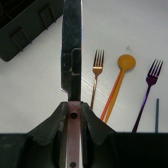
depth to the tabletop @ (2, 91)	40.9 centimeters
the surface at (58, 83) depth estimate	40.7 centimeters
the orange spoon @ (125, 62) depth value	40.7 centimeters
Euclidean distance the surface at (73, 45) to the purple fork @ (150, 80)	30.0 centimeters
